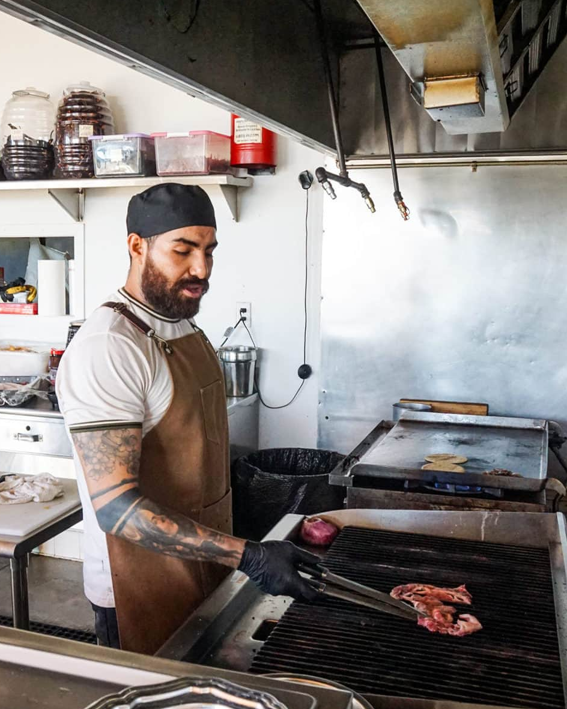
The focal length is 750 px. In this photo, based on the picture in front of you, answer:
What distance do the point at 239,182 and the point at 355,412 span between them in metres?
1.37

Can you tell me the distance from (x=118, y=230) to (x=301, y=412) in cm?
155

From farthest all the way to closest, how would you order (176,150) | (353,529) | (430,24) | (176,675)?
(176,150)
(353,529)
(430,24)
(176,675)

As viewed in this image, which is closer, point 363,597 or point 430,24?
point 430,24

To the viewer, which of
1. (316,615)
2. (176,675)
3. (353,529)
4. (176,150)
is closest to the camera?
(176,675)

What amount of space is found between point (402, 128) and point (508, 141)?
51cm

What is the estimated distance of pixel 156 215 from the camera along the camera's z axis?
197 cm

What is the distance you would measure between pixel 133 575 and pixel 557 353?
7.90 feet

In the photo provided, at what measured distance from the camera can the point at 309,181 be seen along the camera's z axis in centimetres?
389

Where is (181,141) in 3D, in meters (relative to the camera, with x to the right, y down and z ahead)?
(-0.53, -1.11, 3.93)

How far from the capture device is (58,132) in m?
4.27

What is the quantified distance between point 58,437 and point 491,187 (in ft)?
8.24

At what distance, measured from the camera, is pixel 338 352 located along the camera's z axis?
12.8 feet

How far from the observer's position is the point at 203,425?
2066mm

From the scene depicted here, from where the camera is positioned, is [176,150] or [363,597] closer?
[363,597]

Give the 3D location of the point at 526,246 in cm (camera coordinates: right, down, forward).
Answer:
(115, -51, 355)

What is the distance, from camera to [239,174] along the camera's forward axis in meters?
4.06

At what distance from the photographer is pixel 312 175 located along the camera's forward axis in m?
3.97

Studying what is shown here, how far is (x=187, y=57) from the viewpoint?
5.10 ft

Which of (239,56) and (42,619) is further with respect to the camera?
(42,619)

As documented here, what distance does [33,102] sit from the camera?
438cm

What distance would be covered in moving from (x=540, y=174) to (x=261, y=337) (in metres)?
1.70

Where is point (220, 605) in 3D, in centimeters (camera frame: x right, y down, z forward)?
(-14, 57, 168)
